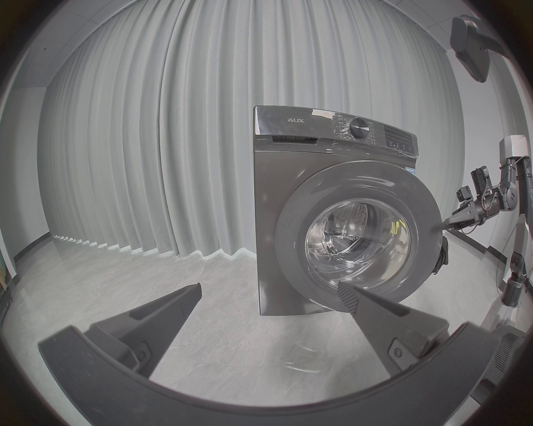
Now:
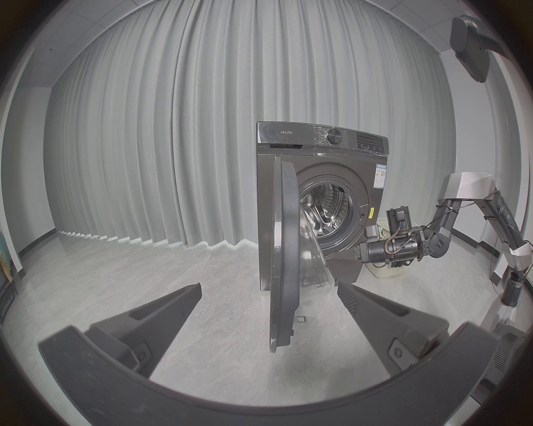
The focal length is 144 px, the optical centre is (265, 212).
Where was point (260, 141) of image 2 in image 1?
[258, 133]
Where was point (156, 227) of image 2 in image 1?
[145, 235]
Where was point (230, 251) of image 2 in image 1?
[226, 264]
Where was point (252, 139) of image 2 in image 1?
[249, 137]
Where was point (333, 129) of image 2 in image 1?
[357, 119]
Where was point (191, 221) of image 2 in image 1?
[182, 229]
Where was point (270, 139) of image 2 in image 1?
[273, 129]
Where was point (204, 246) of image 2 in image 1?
[198, 256]
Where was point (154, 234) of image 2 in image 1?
[143, 242]
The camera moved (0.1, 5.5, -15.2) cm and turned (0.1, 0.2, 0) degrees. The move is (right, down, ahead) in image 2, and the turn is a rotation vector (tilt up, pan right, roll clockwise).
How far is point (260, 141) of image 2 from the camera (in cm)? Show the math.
Match in image 1: (258, 133)
Lens distortion: too large to triangulate
Estimated depth ~ 48.9 cm
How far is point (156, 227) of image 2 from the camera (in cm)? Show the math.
Match in image 1: (145, 235)
Lens distortion: too large to triangulate
Estimated depth ~ 114.3 cm
